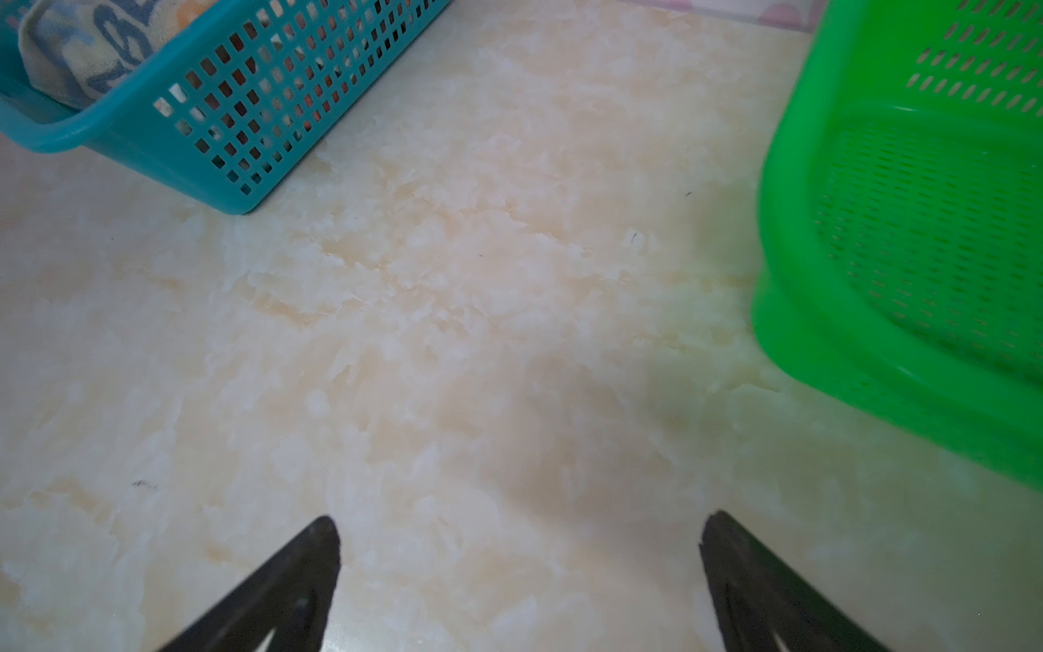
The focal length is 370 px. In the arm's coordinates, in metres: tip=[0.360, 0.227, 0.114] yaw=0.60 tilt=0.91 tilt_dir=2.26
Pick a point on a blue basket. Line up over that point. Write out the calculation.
Blue basket: at (230, 102)
Spot straight below the gripper: (537, 521)
Offset right in the picture ≈ -0.177 m
Offset up in the picture ≈ 0.214 m
Picture right, in the arm's axes = (cos(yaw), sin(yaw)) = (cos(0.60), sin(0.60)) = (0.825, 0.565)
Picture up, in the arm's axes = (-sin(yaw), cos(yaw)) = (-0.565, 0.825)
Move = offset right × picture right + offset up × picture up = -0.177 × (0.825, 0.565) + 0.214 × (-0.565, 0.825) = (-0.267, 0.077) m
New position = tip + move = (0.360, 0.227) + (-0.267, 0.077) = (0.093, 0.304) m
Length of the move = √((-0.267)² + 0.077²) = 0.278 m
Lined up already (within 0.02 m)? 0.278 ≥ 0.02, so no
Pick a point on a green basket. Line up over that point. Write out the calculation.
Green basket: at (899, 297)
Spot straight below the gripper: (537, 521)
Offset right in the picture ≈ 0.199 m
Offset up in the picture ≈ 0.101 m
Picture right, in the arm's axes = (cos(yaw), sin(yaw)) = (cos(0.60), sin(0.60)) = (0.825, 0.565)
Picture up, in the arm's axes = (-sin(yaw), cos(yaw)) = (-0.565, 0.825)
Move = offset right × picture right + offset up × picture up = 0.199 × (0.825, 0.565) + 0.101 × (-0.565, 0.825) = (0.107, 0.196) m
New position = tip + move = (0.360, 0.227) + (0.107, 0.196) = (0.467, 0.423) m
Length of the move = √(0.107² + 0.196²) = 0.223 m
Lined up already (within 0.02 m)? 0.223 ≥ 0.02, so no
